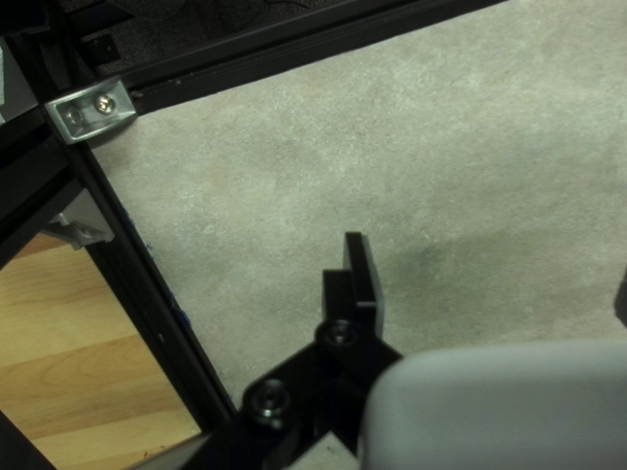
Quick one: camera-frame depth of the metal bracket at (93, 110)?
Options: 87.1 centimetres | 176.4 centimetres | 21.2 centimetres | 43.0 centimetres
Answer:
21.2 centimetres
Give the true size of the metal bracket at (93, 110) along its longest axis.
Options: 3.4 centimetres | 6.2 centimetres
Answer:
3.4 centimetres
